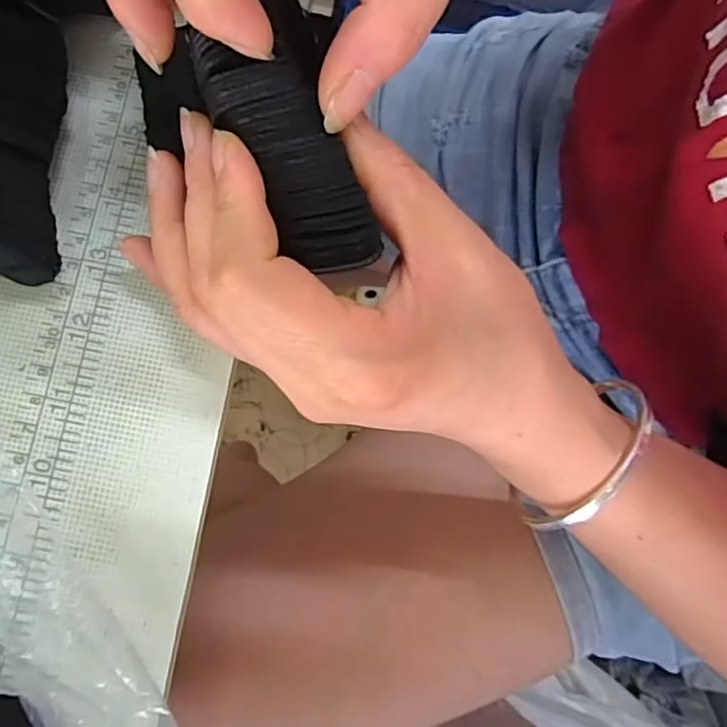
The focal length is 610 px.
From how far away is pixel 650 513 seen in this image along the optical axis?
0.758 ft

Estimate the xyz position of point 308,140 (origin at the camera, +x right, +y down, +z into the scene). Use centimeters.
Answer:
(-1.5, -6.0, 15.6)

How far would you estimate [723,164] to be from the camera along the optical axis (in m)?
0.233

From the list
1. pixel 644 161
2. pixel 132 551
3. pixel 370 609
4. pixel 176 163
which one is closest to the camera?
pixel 176 163

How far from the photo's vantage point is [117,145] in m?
0.210

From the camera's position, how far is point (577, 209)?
359mm

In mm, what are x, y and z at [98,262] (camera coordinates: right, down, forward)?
(-96, -37, 204)

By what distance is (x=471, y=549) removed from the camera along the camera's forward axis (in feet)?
1.167

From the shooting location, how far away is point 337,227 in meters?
0.160

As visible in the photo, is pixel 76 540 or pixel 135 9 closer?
pixel 135 9

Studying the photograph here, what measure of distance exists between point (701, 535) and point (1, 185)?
0.258 meters

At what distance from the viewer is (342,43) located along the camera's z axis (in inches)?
5.87

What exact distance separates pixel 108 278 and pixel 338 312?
100 millimetres

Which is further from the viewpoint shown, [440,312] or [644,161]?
[644,161]

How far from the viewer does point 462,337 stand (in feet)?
0.581

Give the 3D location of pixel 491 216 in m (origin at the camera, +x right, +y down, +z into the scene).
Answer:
(0.080, -0.101, 0.424)

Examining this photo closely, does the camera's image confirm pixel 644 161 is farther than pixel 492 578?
No

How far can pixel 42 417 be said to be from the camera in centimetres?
19.5

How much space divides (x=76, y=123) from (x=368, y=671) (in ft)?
0.963

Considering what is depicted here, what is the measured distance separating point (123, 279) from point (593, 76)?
0.280 meters

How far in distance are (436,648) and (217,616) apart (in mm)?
115

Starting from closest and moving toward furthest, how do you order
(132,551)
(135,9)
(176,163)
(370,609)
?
(135,9)
(176,163)
(132,551)
(370,609)

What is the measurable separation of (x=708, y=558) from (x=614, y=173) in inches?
7.12
